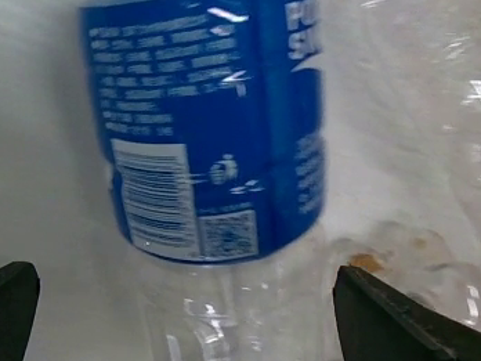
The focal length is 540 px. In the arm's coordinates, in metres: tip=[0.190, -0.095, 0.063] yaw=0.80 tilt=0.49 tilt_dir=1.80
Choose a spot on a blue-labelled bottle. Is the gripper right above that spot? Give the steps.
Blue-labelled bottle: pixel (199, 24)
Where the gripper would land: (147, 196)
Offset right in the image ≈ 0.004 m
Offset up in the image ≈ 0.066 m
Image right, in the arm's axes = (cos(yaw), sin(yaw)) = (cos(0.80), sin(0.80)) = (0.697, 0.717)
Image up, in the arm's axes = (-sin(yaw), cos(yaw)) = (-0.717, 0.697)
Move = offset right * image right + offset up * image up = 0.004 * (0.697, 0.717) + 0.066 * (-0.717, 0.697) = (-0.045, 0.049) m
Target = tip + move = (0.190, -0.095) + (-0.045, 0.049) = (0.145, -0.046) m
Distance to move = sqrt((-0.045)^2 + 0.049^2) = 0.067 m
Lined up (within 0.02 m)? 0.067 >= 0.02, so no
